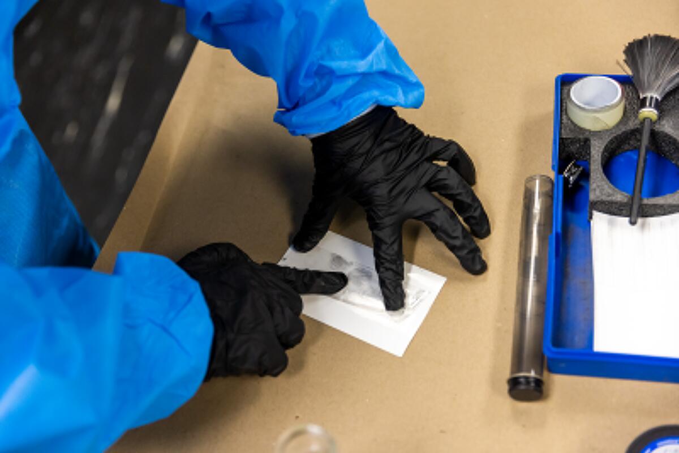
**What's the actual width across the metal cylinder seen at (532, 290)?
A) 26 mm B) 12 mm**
A

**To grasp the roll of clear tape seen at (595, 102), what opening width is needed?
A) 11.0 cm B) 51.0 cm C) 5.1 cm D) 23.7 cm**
C

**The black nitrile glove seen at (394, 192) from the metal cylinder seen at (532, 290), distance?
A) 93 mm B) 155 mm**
B

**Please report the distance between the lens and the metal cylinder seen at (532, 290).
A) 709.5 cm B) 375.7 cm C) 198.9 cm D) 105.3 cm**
D

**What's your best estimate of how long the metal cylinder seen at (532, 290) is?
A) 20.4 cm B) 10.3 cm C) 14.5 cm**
A

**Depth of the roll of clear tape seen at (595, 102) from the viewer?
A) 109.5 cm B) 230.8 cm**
A

